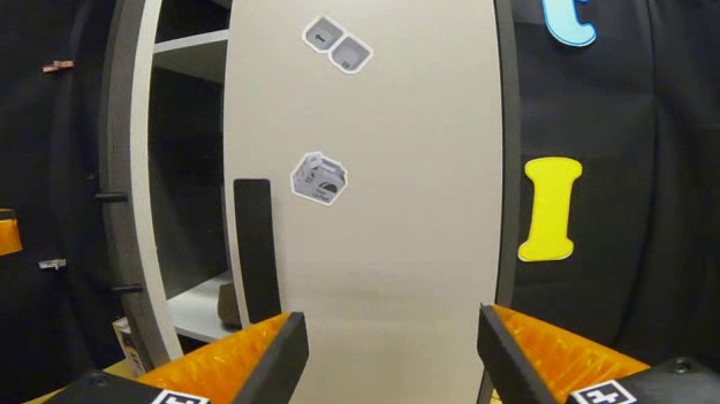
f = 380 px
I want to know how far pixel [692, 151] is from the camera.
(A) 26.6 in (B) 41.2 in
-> (A)
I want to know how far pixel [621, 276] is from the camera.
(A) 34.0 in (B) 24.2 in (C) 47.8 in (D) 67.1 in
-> (A)
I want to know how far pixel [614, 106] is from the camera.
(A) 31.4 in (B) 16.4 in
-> (A)
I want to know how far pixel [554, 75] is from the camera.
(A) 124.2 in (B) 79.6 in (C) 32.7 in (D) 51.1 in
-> (C)
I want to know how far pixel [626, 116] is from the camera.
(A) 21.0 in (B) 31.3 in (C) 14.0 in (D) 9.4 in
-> (B)
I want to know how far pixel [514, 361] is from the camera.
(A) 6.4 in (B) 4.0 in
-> (B)
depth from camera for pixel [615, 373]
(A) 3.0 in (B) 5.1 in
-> (A)
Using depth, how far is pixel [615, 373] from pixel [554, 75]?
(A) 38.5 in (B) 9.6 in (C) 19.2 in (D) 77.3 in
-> (A)
